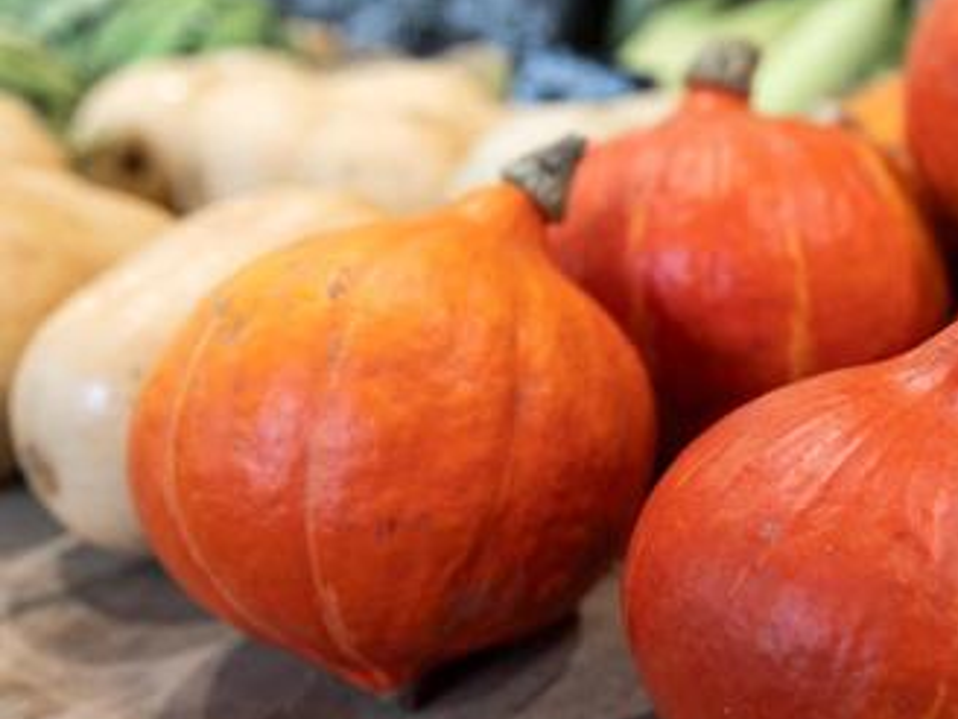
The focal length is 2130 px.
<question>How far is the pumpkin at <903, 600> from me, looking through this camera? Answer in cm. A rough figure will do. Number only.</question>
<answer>60</answer>
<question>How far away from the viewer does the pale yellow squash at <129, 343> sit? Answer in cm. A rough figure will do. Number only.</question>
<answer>85</answer>
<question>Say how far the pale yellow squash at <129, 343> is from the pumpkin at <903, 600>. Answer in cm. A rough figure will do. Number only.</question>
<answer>40</answer>
